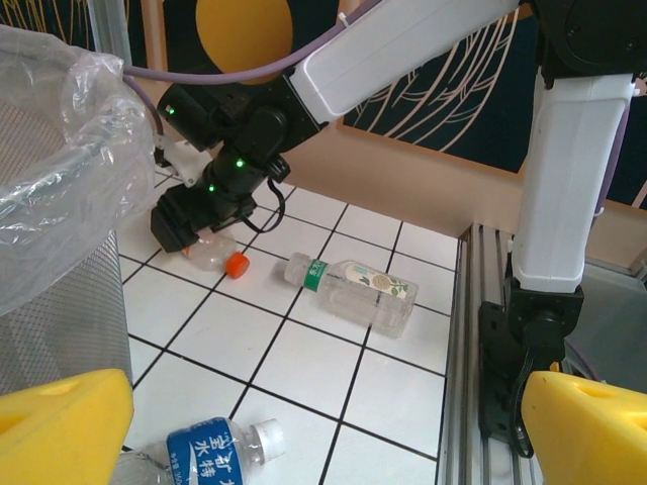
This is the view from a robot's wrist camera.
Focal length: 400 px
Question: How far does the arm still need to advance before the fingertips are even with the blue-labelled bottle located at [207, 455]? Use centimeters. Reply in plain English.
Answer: The remaining forward travel before the fingers are even with the blue-labelled bottle located at [207, 455] is 12 cm.

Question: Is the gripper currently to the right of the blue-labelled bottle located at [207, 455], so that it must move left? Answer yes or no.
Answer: yes

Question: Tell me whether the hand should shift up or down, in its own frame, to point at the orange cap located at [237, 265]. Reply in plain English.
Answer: For pointing at the orange cap located at [237, 265], the required vertical shift in the gripper frame is down.

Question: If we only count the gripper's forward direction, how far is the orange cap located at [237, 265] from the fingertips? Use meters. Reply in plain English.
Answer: The remaining forward travel before the fingers are even with the orange cap located at [237, 265] is 0.38 m.

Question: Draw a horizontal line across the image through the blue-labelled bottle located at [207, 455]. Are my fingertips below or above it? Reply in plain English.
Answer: In the image, the fingertips are above the blue-labelled bottle located at [207, 455].

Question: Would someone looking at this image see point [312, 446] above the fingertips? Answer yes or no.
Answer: No.

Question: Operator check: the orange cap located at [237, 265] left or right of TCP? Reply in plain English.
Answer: To line up with the orange cap located at [237, 265], the gripper must shift left.

